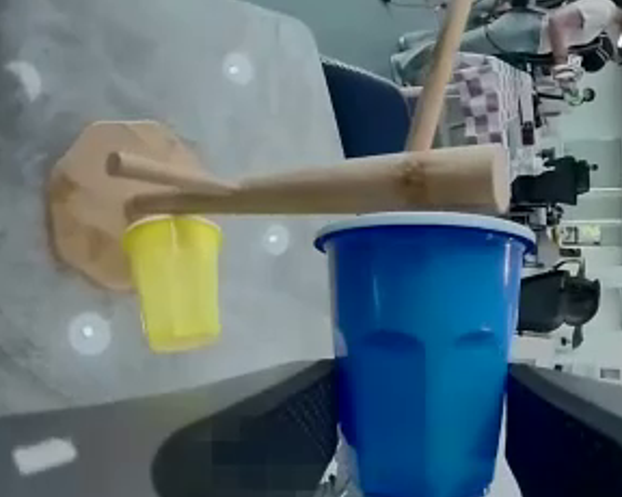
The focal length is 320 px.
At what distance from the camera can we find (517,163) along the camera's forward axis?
1307mm

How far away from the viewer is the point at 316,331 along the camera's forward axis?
20.35 inches

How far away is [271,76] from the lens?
42.3 cm

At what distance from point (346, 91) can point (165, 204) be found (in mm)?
379

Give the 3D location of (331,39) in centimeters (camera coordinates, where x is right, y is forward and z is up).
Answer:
(4.8, 151.8, 106.1)

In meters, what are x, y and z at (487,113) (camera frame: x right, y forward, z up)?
(0.736, 1.197, 0.590)

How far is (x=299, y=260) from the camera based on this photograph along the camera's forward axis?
1.598 ft

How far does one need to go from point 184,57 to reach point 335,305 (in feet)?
1.193

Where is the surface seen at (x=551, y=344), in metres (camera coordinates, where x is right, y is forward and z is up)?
(2.760, 3.168, -1.267)

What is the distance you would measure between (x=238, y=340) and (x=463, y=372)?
1.250ft

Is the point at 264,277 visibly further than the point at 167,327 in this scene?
Yes

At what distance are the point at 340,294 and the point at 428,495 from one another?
63mm

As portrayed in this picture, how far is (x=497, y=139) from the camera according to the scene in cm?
120.5

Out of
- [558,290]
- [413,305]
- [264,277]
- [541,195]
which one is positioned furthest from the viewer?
[541,195]

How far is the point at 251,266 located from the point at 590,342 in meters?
4.667

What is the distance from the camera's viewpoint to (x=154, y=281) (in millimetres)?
224

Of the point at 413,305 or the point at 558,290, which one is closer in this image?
the point at 413,305

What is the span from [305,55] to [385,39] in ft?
5.855

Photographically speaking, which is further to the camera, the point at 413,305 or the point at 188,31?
the point at 188,31

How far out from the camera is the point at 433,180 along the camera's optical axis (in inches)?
3.60

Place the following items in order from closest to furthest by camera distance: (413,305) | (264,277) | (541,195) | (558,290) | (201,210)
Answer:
1. (413,305)
2. (201,210)
3. (264,277)
4. (558,290)
5. (541,195)

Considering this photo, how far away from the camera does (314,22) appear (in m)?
1.429

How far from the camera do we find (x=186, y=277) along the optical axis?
0.228 metres
